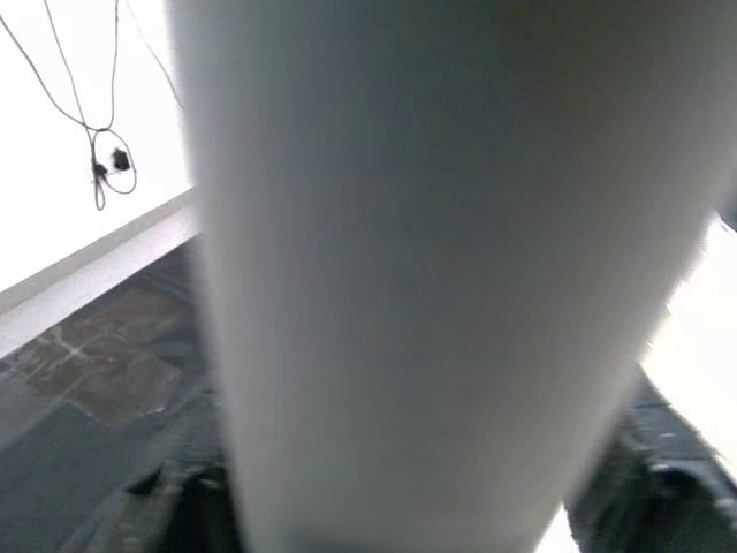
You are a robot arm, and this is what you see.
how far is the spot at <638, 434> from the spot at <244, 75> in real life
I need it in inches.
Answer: Roughly 2.7 in.
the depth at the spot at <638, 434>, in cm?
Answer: It's about 6.3 cm away.
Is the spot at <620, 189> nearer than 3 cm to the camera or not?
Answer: No.
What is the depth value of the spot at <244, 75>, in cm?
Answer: Approximately 4.4 cm.
